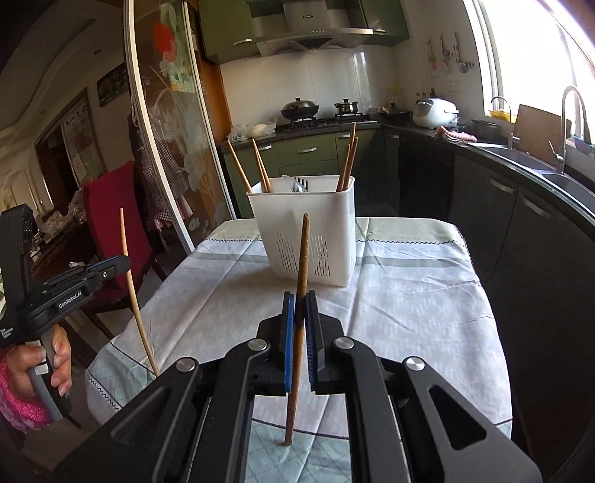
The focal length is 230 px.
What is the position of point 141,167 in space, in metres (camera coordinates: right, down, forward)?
(-0.821, -0.416, 0.973)

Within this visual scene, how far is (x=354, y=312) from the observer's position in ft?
0.985

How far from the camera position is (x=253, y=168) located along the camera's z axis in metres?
1.695

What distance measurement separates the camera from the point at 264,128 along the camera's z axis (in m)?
1.737

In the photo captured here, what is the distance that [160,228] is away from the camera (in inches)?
50.86

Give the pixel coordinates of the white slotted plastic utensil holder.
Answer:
(309, 230)

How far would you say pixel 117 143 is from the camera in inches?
74.11

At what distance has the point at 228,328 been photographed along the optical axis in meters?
0.314

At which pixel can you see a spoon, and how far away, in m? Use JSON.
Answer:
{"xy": [298, 184], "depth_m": 0.329}

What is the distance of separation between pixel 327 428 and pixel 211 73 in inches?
90.22

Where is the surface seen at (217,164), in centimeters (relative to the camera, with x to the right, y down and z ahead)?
(-57.6, -59.6, 154.9)

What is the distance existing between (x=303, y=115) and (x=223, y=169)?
2.555 feet

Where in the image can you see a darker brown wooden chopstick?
[299, 316]

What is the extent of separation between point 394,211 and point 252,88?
170.9 cm

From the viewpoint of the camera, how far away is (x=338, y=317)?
0.981 feet

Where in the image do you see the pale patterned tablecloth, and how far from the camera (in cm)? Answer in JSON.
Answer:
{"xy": [409, 297], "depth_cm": 29.8}

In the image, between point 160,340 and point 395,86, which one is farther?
point 395,86

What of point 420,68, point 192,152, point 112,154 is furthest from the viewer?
point 112,154

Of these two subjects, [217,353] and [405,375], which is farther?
[217,353]

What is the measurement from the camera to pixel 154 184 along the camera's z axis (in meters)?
1.043

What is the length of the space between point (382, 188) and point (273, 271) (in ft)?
5.638
